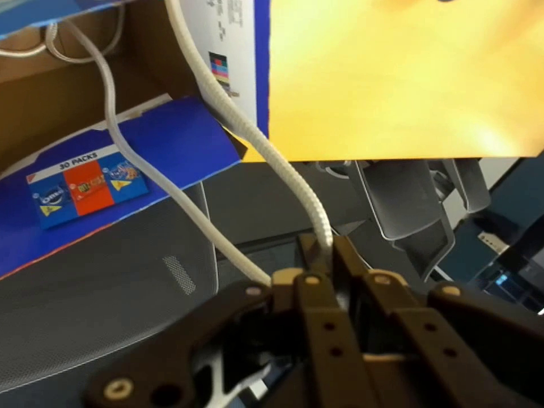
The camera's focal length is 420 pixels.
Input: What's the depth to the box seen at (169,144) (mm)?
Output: approx. 341 millimetres
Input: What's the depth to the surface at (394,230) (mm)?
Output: approx. 1198 millimetres
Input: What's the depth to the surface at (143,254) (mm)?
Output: approx. 636 millimetres
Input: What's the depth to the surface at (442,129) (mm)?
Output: approx. 1373 millimetres
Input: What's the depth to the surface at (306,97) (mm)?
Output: approx. 781 millimetres
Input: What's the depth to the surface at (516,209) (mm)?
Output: approx. 4756 millimetres
